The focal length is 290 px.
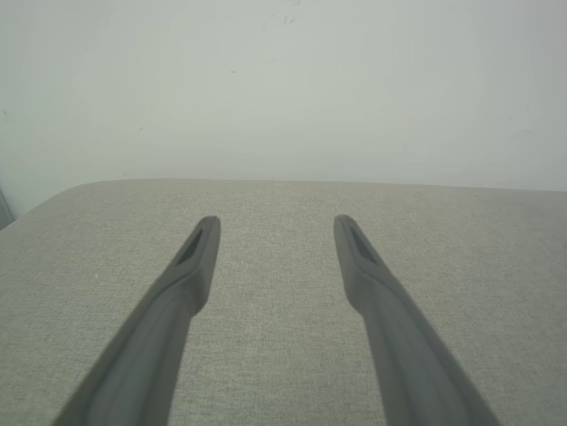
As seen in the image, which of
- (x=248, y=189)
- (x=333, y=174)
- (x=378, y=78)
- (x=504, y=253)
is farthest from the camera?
(x=333, y=174)

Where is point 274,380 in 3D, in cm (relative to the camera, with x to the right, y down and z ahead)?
(-0.6, 11.9, 20.7)

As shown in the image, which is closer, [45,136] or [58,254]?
[58,254]

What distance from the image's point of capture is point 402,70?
56.2 centimetres

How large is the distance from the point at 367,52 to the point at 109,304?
1.919 ft

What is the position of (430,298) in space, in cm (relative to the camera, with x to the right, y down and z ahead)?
(13.7, 7.9, 26.5)

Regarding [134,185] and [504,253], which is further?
[134,185]

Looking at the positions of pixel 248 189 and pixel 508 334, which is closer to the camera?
pixel 508 334

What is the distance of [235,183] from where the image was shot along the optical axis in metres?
0.491

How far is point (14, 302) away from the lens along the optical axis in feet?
0.859

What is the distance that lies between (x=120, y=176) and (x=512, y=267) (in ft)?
2.531

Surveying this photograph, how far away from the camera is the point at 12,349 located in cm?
22.2

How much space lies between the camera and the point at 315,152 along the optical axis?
653mm

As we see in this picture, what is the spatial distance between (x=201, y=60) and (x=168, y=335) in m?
0.611

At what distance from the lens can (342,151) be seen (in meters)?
0.649

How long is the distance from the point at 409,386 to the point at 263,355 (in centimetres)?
18.6

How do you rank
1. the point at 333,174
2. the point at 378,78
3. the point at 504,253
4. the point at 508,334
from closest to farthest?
the point at 508,334 < the point at 504,253 < the point at 378,78 < the point at 333,174

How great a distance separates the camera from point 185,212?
393mm

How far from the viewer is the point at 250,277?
11.29 inches

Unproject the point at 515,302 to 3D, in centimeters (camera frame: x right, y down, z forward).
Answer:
(21.8, 8.4, 26.2)

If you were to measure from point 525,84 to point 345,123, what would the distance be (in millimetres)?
384

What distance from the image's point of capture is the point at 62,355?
0.218m

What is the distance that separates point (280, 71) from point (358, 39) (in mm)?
162
